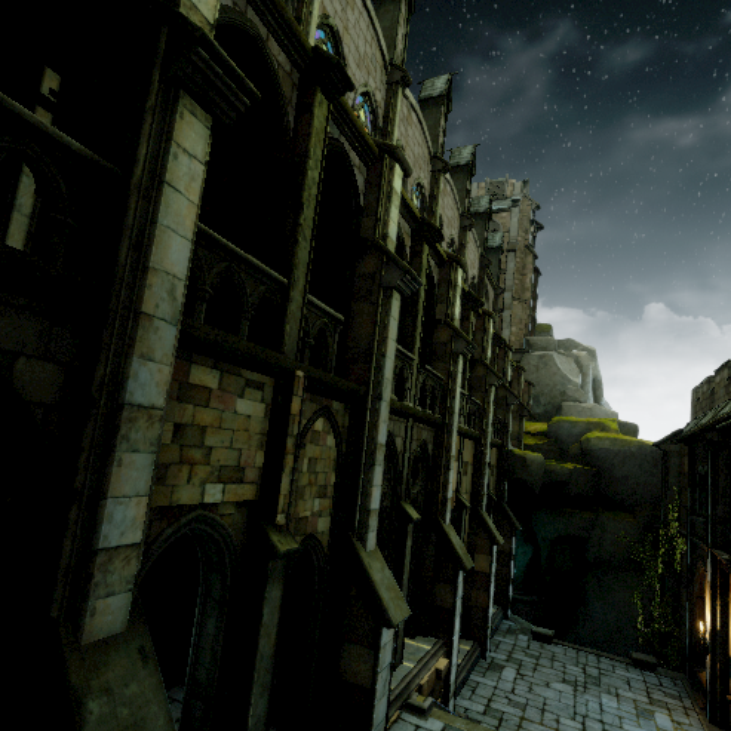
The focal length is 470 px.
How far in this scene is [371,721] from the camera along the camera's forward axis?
327 inches

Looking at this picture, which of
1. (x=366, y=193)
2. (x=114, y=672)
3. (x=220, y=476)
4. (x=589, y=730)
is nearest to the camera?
(x=114, y=672)

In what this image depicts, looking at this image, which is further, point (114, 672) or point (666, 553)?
point (666, 553)

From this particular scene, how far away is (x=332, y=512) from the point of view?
9.09 metres

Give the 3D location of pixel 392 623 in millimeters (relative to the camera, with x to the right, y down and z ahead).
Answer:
(467, 4685, 8475)

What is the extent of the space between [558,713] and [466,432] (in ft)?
30.9

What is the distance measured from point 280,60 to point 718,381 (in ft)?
81.9

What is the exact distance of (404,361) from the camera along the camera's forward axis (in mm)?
12189

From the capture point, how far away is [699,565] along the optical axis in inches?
752

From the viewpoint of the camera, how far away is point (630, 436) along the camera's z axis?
3161 centimetres

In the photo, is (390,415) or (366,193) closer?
(366,193)

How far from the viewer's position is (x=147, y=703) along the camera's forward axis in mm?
4093

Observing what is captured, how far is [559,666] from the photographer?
1891 centimetres

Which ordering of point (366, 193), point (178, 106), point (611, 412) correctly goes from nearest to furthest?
point (178, 106) → point (366, 193) → point (611, 412)

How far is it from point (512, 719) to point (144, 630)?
568 inches

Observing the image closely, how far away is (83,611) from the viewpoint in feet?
13.1

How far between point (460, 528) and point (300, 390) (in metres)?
12.1

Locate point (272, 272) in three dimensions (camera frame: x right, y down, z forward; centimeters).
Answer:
(-142, -139, 713)

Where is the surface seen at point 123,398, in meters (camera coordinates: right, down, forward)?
(-2.27, 0.31, 4.32)

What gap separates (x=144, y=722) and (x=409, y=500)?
989cm

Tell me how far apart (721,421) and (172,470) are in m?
19.0

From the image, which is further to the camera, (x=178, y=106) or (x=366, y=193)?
(x=366, y=193)

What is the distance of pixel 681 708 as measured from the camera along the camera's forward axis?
16743 mm
